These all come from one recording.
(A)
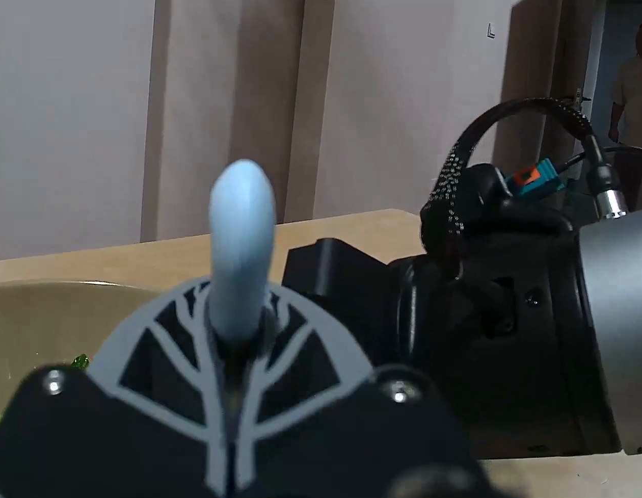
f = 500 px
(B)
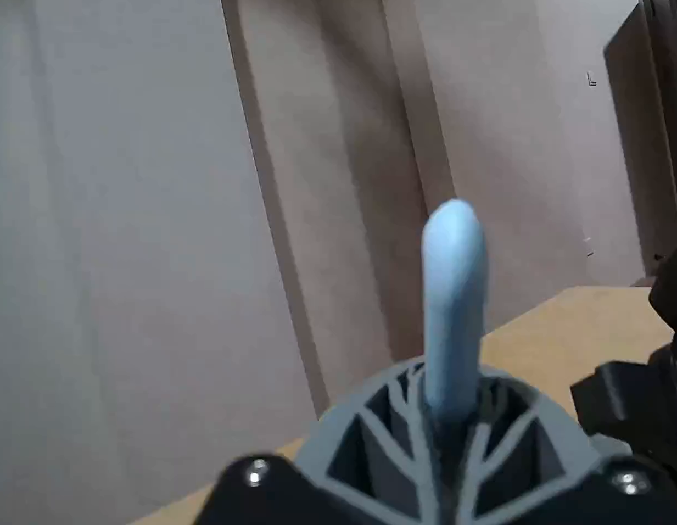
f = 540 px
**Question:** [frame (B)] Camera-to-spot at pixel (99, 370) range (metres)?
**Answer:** It's roughly 1.48 meters from the lens.

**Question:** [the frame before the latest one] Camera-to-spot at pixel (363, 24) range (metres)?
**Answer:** The spot at pixel (363, 24) sits about 2.02 meters away.

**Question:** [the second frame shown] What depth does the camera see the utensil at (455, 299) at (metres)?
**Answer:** It's roughly 0.09 meters from the lens.

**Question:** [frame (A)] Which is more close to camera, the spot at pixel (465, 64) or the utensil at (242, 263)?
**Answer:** The utensil at (242, 263) is closest.

